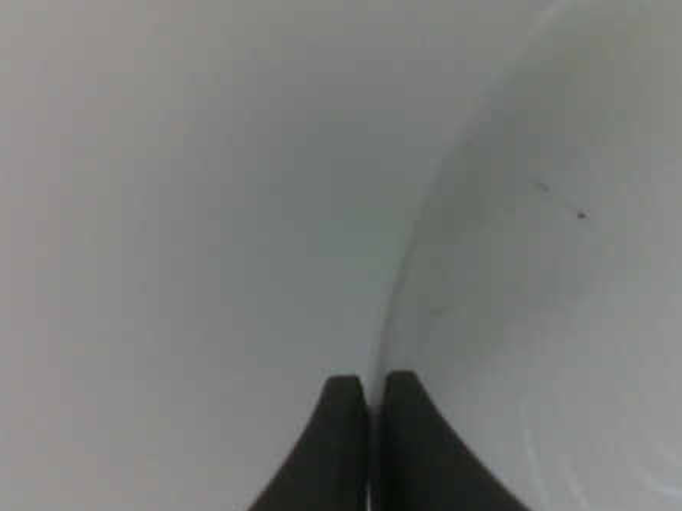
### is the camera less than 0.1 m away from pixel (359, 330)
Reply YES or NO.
NO

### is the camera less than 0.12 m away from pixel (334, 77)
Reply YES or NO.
NO

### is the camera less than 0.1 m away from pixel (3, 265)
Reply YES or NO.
NO

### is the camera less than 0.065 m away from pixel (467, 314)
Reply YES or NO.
NO

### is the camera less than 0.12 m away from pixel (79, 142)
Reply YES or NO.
NO

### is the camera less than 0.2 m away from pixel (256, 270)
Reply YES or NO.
NO

